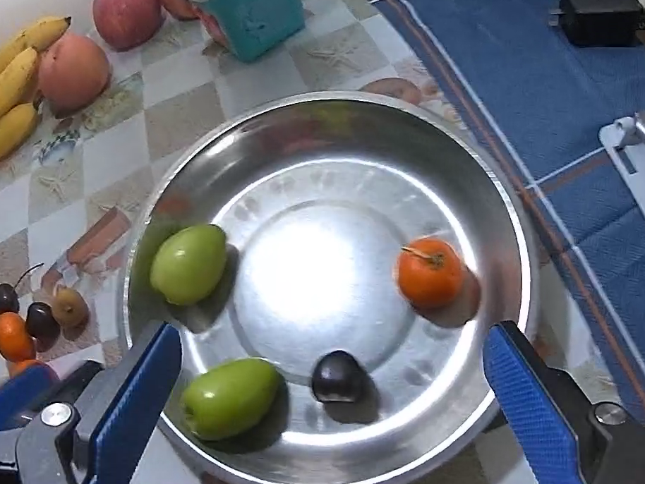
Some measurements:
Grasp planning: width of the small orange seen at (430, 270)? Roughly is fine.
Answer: 4 centimetres.
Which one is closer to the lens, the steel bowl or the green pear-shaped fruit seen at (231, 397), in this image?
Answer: The green pear-shaped fruit.
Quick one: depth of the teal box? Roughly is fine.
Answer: 31 centimetres.
